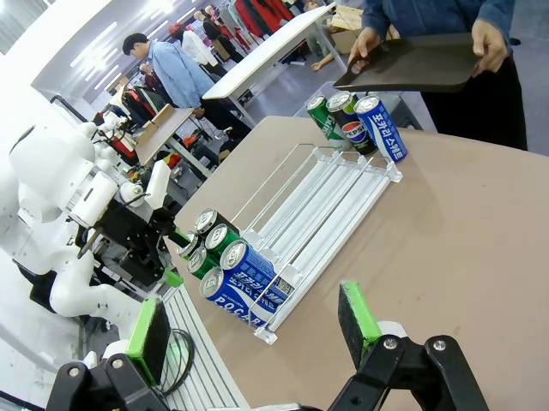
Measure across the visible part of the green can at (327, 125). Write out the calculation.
True size ≈ 13.5 cm
Edges: (312, 97), (341, 150)
Size in pixels = √((341 − 312)² + (150 − 97)²) = 60 px
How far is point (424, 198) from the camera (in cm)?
47.6
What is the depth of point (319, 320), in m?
0.464
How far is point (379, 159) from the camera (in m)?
0.600
